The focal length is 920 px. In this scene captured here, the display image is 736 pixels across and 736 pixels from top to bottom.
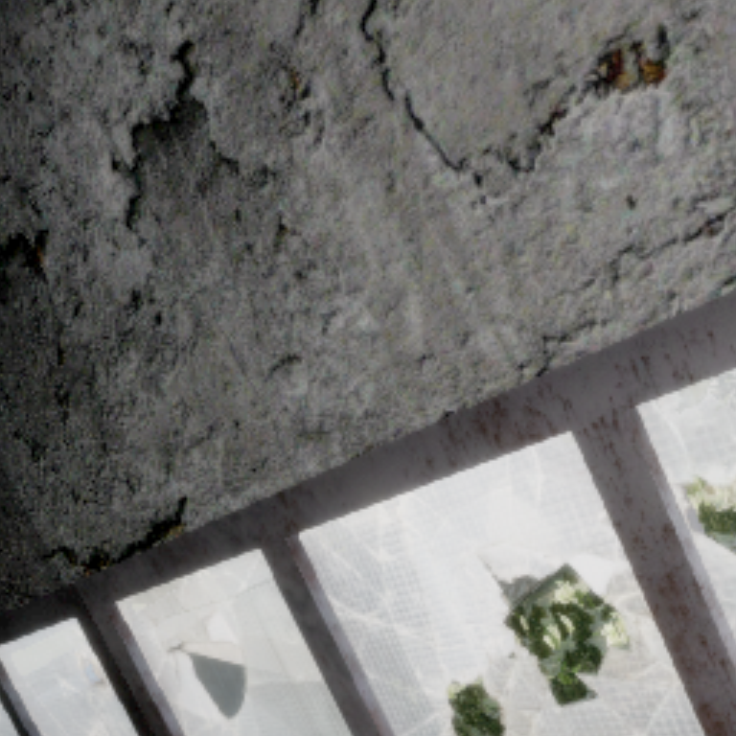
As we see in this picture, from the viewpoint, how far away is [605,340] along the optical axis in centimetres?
215

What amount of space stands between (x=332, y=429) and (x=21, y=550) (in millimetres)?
2149

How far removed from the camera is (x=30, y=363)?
3.61 meters

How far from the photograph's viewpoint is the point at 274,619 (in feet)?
51.3

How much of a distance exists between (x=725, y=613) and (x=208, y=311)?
5.60 ft

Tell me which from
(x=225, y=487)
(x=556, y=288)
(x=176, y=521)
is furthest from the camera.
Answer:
(x=176, y=521)

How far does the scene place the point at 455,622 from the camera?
1751cm

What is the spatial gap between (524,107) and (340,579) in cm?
2075

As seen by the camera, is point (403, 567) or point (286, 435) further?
point (403, 567)

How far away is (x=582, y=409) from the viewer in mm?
2271

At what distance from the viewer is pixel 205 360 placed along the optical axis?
2.98 metres

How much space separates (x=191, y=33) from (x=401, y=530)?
51.7 ft

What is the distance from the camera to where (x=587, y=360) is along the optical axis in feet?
7.33

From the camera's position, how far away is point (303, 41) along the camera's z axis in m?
2.46

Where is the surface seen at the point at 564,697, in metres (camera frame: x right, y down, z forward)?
(2.99, 5.01, 13.42)

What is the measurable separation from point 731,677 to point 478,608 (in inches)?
706

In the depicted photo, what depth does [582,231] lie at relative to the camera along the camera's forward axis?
214 centimetres

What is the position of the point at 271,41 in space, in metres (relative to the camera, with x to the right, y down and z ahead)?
(-0.25, -0.77, 2.52)

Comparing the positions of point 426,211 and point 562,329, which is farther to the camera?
point 426,211

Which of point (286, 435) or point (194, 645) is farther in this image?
point (194, 645)

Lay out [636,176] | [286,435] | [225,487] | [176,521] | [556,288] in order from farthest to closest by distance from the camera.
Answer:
[176,521] > [225,487] > [286,435] > [556,288] > [636,176]

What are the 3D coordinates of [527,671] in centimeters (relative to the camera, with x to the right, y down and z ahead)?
(268, 512, 1491)

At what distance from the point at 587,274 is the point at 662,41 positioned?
17.6 inches
